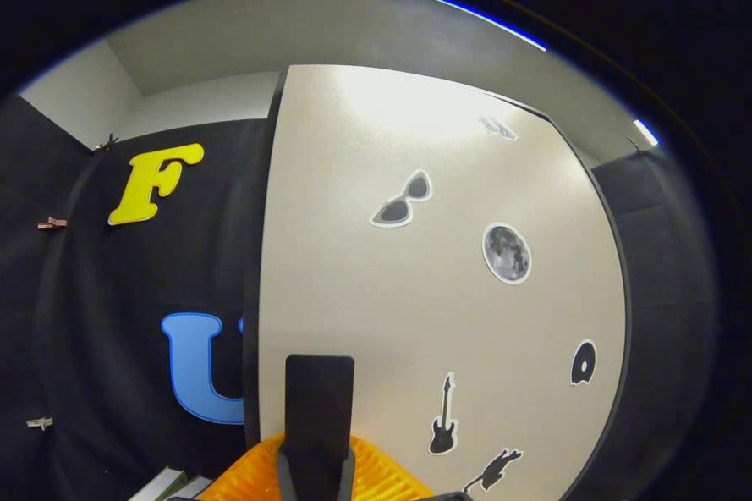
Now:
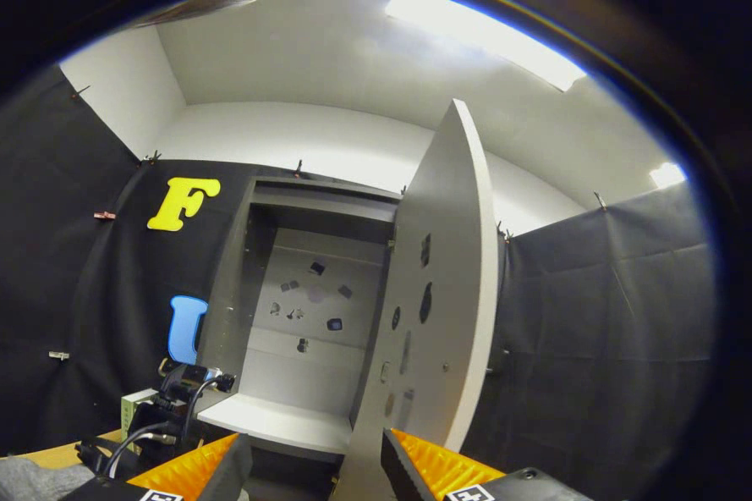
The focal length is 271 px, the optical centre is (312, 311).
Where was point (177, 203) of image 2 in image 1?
[145, 183]
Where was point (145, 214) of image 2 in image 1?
[104, 209]
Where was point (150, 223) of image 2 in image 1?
[112, 218]
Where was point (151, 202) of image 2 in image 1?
[111, 192]
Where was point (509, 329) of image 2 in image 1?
hidden
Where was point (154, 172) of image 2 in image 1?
[111, 157]
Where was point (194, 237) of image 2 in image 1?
[176, 226]
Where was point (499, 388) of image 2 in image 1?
hidden
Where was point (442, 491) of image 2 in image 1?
on the gripper
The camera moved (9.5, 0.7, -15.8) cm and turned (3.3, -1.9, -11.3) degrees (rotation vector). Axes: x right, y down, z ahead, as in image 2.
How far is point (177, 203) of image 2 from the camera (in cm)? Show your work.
Match in image 1: (145, 183)
Lens distortion: too large to triangulate
Depth ≈ 60.4 cm
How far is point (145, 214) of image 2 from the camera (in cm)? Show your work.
Match in image 1: (104, 209)
Lens distortion: too large to triangulate
Depth ≈ 60.5 cm
